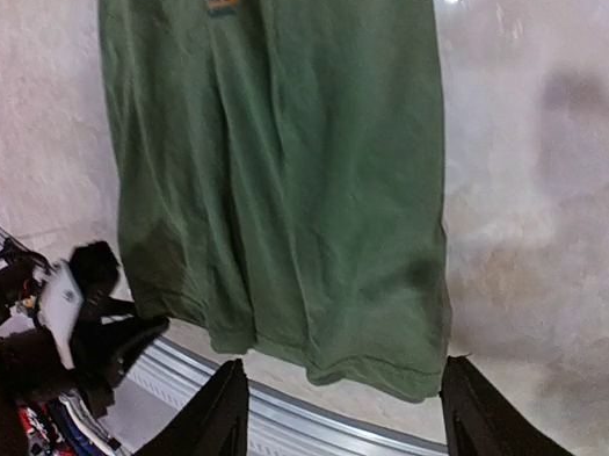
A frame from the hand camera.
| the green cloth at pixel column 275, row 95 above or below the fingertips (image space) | above |
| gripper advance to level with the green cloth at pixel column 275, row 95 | 14.0 centimeters |
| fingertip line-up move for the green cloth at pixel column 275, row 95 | left 3.5 centimeters, up 4.0 centimeters |
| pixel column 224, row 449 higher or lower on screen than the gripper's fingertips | lower |
